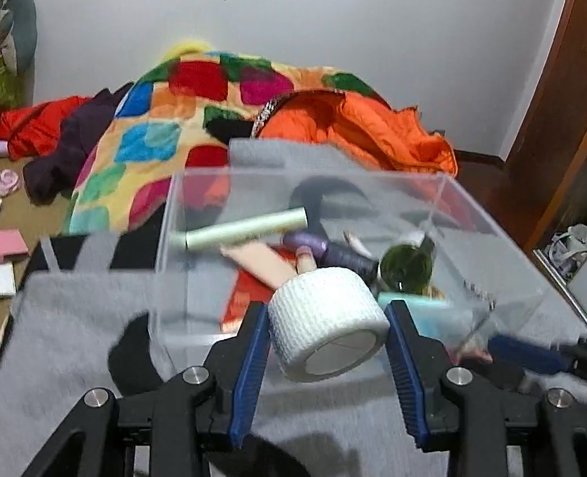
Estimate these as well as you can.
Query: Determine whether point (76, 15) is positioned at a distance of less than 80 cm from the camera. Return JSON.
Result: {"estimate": false}
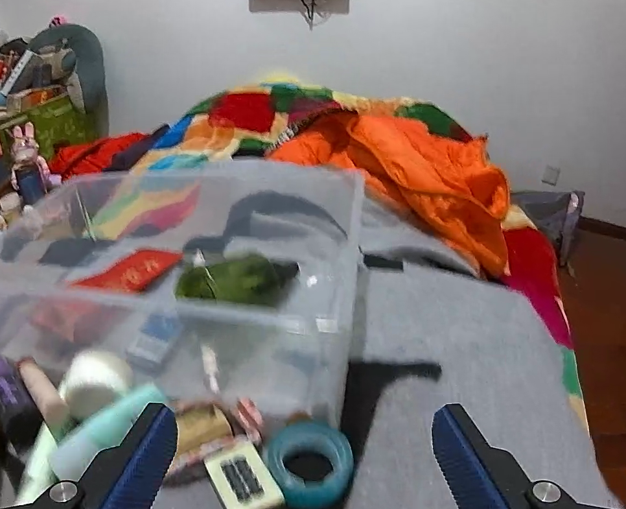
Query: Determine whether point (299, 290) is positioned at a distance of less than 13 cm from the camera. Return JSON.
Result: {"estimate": false}
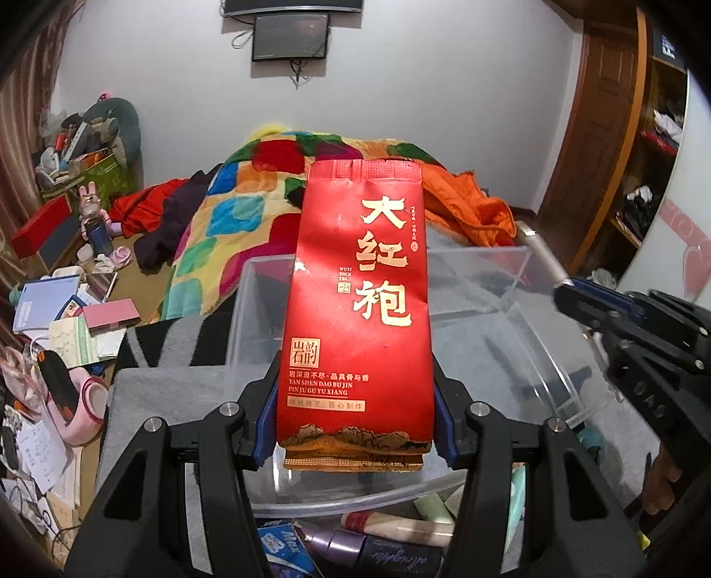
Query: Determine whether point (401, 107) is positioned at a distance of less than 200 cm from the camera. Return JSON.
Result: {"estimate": true}
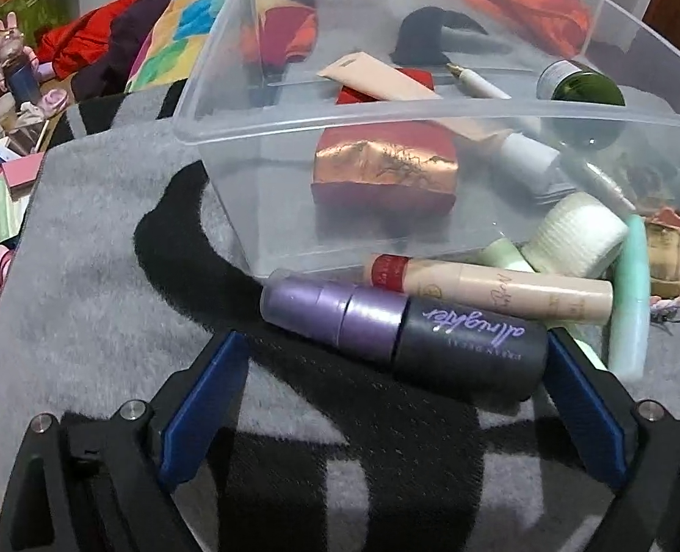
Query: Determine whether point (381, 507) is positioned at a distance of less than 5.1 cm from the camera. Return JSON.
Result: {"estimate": false}
